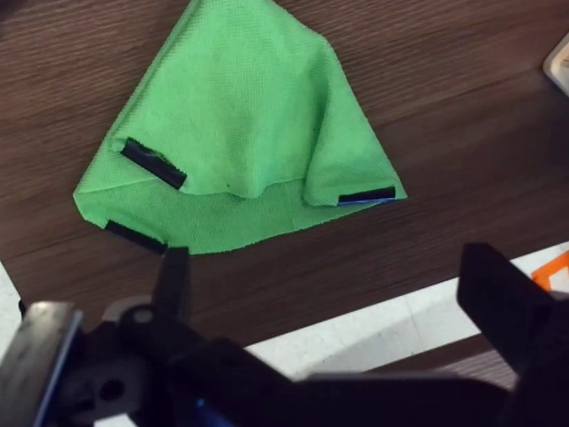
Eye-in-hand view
Can you tell how far the surface at (454, 207) is from the camera in mm? A rough figure will do.

407

Range to the cloth near (243, 100) in mm? A rough figure will do.

314

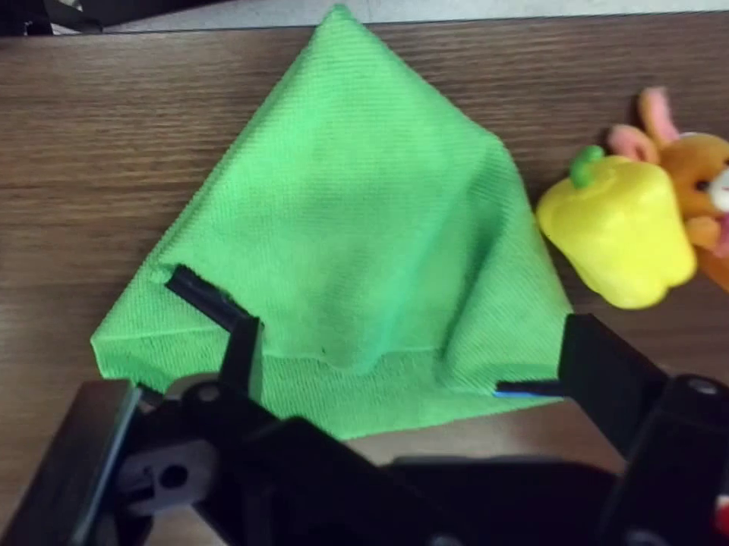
Can you tell how far the surface at (553, 371) is from the camera in mm? A rough figure will do.

256

Range to the yellow toy pepper near (621, 230) in mm? A rough figure will do.

230

